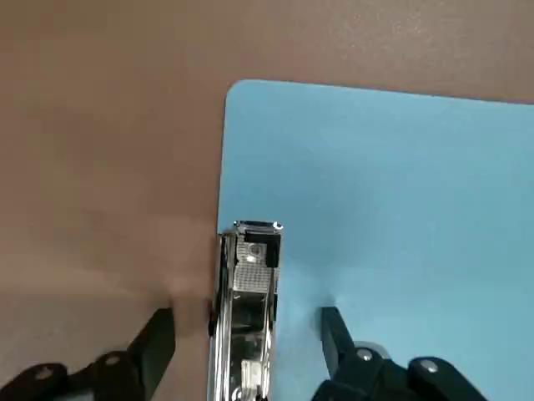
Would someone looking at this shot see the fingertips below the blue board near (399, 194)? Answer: yes
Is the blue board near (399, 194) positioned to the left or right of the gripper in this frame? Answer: right
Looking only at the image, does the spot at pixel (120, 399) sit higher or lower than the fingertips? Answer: lower
